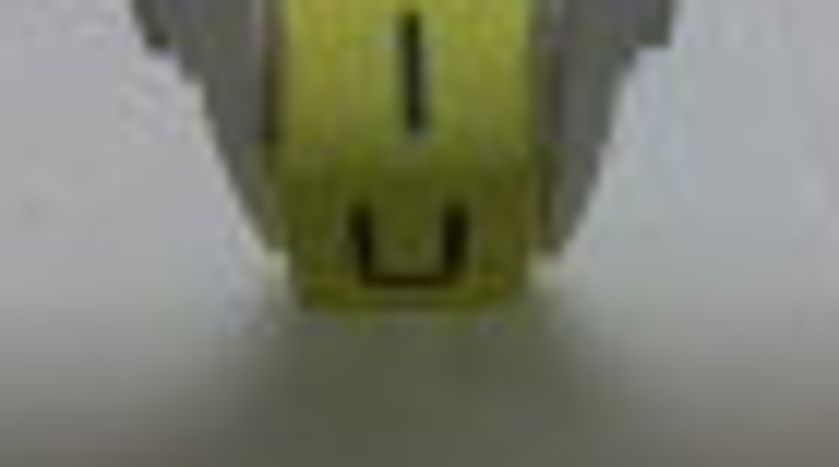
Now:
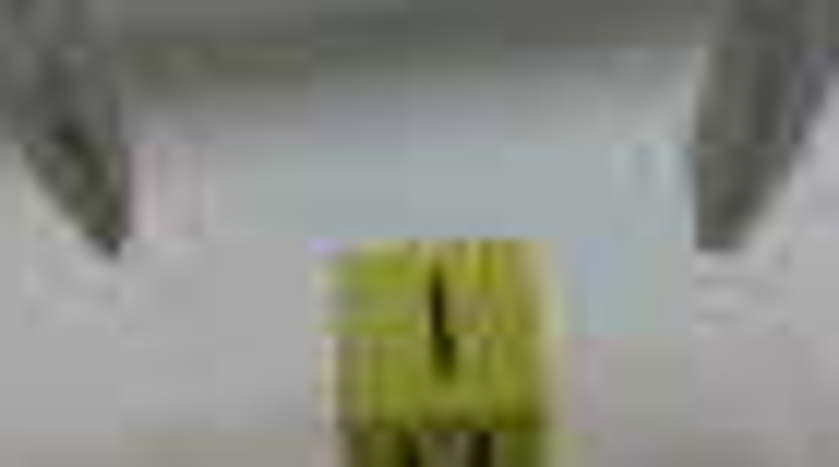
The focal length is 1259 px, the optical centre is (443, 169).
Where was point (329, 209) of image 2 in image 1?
hidden
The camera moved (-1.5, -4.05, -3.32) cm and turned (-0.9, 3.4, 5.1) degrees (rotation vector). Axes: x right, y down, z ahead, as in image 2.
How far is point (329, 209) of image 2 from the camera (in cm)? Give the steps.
In image 1: hidden, so can't triangulate
Estimated depth ≈ 26.9 cm
